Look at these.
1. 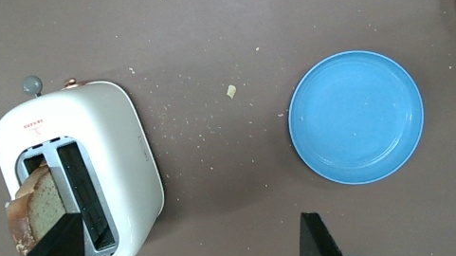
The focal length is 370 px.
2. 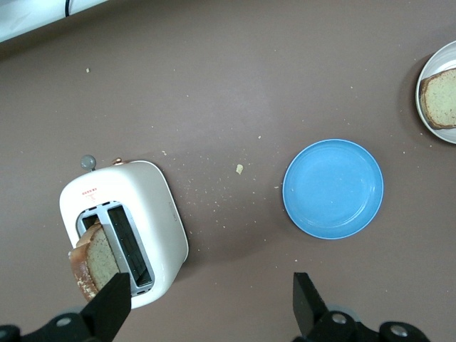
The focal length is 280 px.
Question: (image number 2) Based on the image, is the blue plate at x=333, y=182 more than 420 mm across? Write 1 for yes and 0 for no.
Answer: 0

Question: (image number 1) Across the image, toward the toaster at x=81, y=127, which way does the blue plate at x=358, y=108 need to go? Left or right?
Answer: Left

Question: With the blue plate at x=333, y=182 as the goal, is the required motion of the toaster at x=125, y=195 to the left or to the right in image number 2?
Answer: Right

